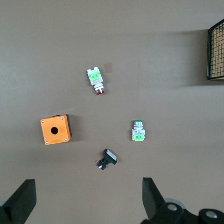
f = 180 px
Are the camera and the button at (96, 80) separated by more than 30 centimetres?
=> Yes.
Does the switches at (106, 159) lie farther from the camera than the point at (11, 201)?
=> Yes.
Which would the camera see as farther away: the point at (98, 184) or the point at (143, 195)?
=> The point at (98, 184).
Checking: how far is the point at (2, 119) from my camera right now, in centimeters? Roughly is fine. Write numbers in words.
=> Fifty-seven centimetres.
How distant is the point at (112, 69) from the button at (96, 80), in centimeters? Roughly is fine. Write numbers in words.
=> Seven centimetres.
